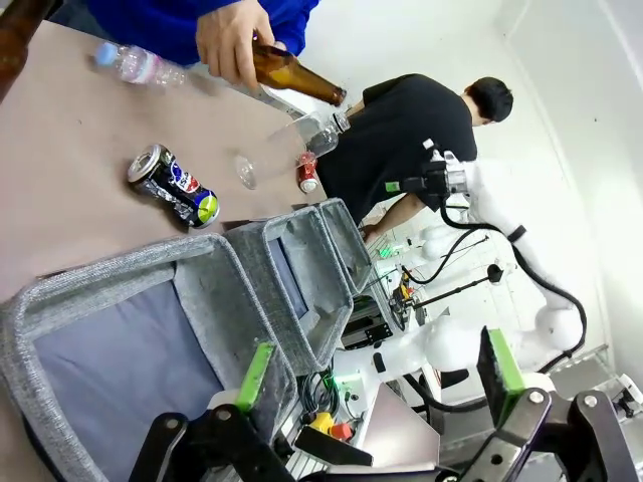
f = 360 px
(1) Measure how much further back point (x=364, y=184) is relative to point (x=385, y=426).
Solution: 0.180 m
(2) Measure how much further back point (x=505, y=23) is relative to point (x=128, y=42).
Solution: 2.057 m
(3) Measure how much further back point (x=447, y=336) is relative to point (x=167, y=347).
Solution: 0.527 m
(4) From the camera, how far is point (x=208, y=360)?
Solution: 0.423 m
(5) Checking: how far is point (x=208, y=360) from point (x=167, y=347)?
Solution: 0.068 m
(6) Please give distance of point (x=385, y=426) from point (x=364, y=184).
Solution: 0.831 m
